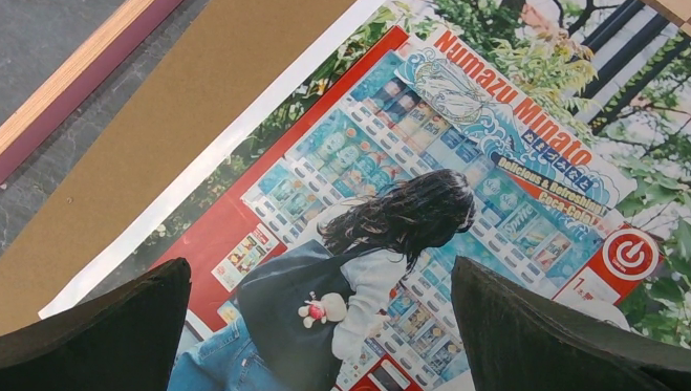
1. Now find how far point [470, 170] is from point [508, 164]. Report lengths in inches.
0.9
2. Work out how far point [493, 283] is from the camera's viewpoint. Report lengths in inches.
4.6
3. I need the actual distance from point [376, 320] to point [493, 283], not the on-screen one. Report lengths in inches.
6.0
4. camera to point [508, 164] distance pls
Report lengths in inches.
10.6
